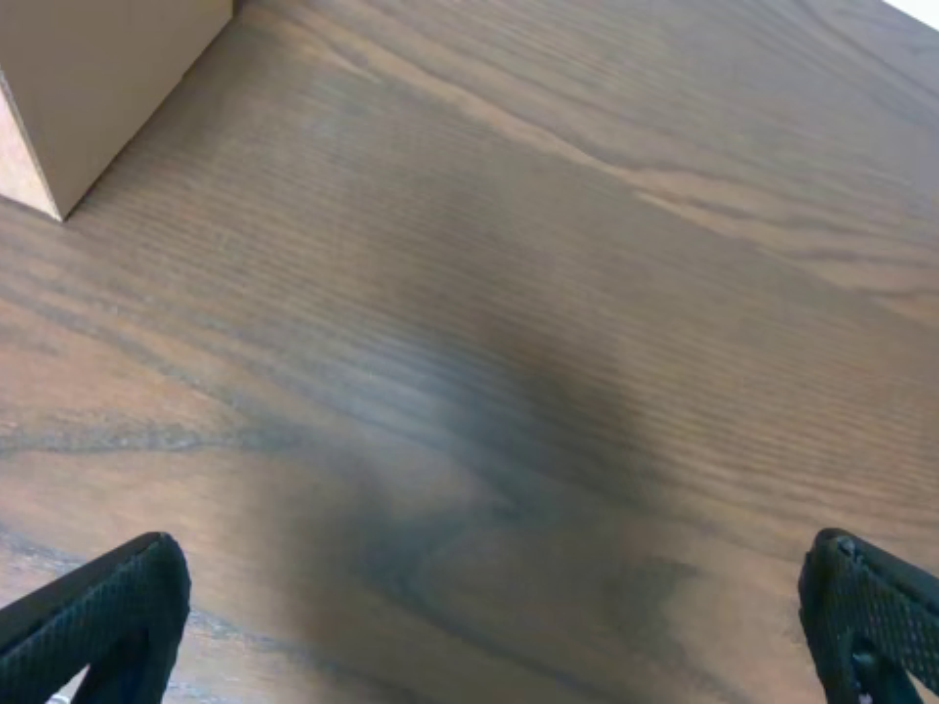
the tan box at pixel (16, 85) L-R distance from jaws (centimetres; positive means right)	-13
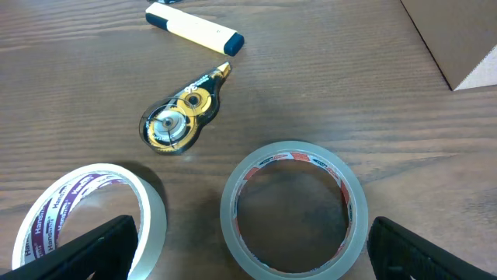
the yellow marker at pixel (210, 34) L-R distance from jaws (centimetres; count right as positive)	-4
